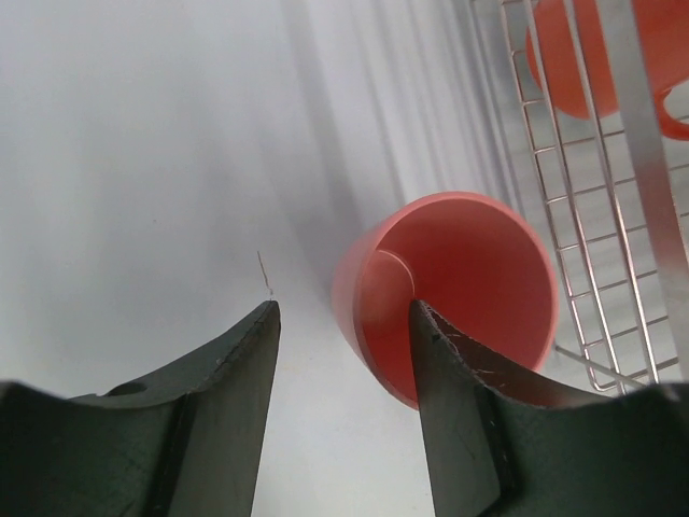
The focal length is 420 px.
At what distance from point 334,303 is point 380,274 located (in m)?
0.03

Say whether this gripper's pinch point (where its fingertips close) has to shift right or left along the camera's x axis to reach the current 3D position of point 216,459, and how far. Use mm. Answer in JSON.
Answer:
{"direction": "left", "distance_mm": 24}

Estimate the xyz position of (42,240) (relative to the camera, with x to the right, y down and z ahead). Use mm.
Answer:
(-154, -11, 209)

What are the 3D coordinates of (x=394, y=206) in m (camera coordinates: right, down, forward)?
(0.028, -0.033, 0.251)

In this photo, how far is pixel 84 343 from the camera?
21.2cm

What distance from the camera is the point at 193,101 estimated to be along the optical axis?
22.7 cm

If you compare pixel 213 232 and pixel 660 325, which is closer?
pixel 213 232

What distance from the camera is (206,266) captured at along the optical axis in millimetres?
227

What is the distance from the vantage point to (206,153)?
0.23m

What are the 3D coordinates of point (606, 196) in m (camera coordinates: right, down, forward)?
(0.176, -0.044, 0.284)

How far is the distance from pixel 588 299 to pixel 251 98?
249mm

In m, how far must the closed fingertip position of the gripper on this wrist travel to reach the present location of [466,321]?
0.07

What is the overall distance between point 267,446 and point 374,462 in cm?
6.3

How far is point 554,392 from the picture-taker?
6.8 cm

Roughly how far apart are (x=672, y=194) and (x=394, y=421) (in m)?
0.18

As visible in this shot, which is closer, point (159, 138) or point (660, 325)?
point (159, 138)

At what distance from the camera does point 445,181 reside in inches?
10.17

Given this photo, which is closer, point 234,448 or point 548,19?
point 234,448

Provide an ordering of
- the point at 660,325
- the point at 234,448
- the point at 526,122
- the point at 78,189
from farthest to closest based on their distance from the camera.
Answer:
the point at 660,325 → the point at 526,122 → the point at 78,189 → the point at 234,448

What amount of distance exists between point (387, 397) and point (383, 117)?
16.6cm

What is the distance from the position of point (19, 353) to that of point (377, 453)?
195mm

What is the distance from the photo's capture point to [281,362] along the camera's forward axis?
234 millimetres

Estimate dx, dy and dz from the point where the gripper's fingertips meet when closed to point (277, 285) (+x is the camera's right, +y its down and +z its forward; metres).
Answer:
(-0.038, -0.004, 0.085)

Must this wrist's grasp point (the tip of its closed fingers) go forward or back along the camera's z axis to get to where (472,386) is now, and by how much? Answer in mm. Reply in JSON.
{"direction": "back", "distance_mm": 75}

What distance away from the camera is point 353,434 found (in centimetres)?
24.2

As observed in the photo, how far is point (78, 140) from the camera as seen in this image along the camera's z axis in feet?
0.70

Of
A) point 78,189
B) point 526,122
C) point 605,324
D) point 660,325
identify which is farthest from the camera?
point 660,325
